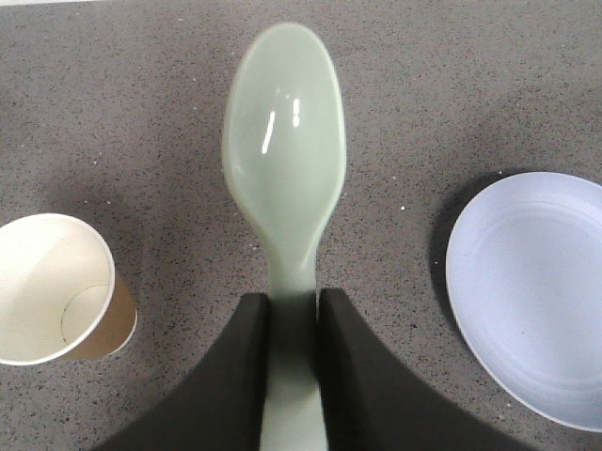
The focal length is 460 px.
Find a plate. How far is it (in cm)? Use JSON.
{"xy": [523, 260], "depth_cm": 42.4}
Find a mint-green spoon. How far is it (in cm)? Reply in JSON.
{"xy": [283, 146], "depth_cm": 11.9}
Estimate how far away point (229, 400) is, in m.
0.071
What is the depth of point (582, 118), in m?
0.509
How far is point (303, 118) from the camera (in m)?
0.121
